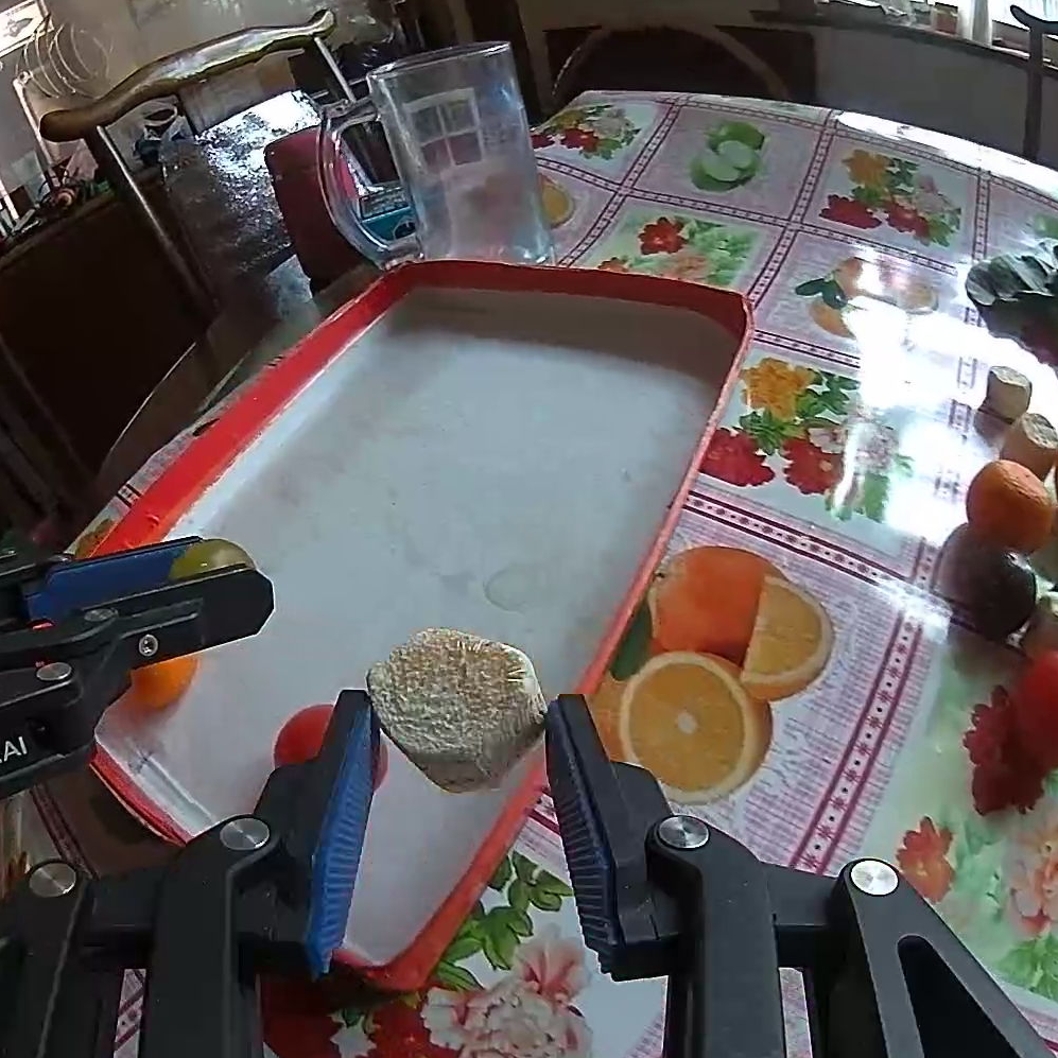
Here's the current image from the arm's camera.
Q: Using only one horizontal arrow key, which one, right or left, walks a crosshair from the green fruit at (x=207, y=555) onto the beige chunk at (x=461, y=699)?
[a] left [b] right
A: b
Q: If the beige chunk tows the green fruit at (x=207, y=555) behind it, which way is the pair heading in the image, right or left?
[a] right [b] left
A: a
